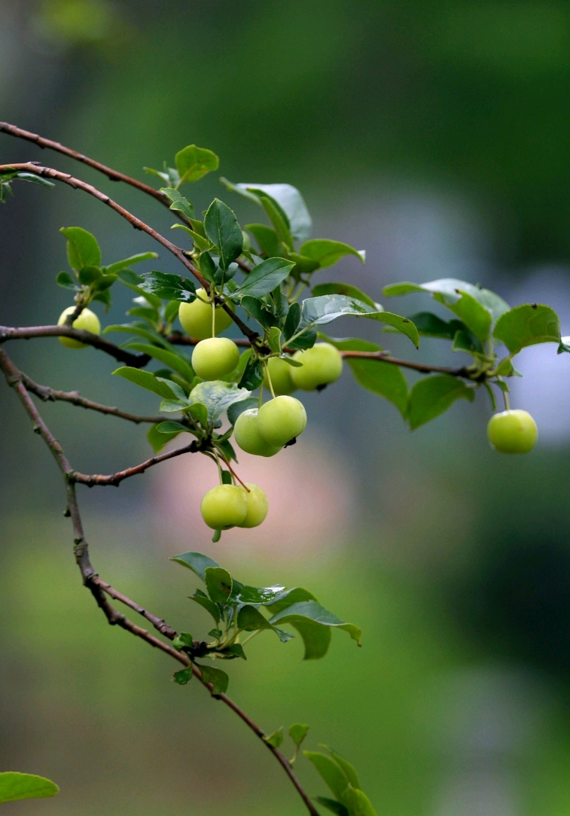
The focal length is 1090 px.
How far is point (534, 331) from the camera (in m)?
0.555
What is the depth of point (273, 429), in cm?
44.3
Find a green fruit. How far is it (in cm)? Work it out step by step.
Pixel: (203, 317)
Edges: (178, 310), (230, 325)
Size in the image = sqrt((230 - 178)^2 + (325 - 310)^2) = 54 px
Real size: about 2.4 cm
Depth = focal length * real size / size in the image = 1090 * 2.4 / 54 = 48.4 cm
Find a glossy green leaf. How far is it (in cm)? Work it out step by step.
Pixel: (284, 203)
Edges: (220, 178), (312, 224)
Size in the image = sqrt((312 - 220)^2 + (224 - 178)^2) = 103 px
Real size: about 5.8 cm
Depth = focal length * real size / size in the image = 1090 * 5.8 / 103 = 61.4 cm
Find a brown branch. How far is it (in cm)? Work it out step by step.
Pixel: (83, 401)
Edges: (23, 382), (162, 421)
Size in the image = sqrt((162 - 23)^2 + (421 - 382)^2) = 144 px
Real size: about 7.4 cm
Depth = focal length * real size / size in the image = 1090 * 7.4 / 144 = 56.0 cm
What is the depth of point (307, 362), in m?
0.561
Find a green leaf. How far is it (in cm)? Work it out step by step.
Pixel: (454, 294)
Edges: (386, 287), (508, 305)
Size in the image = sqrt((508 - 386)^2 + (305 - 287)^2) = 123 px
Real size: about 6.9 cm
Depth = focal length * real size / size in the image = 1090 * 6.9 / 123 = 61.1 cm
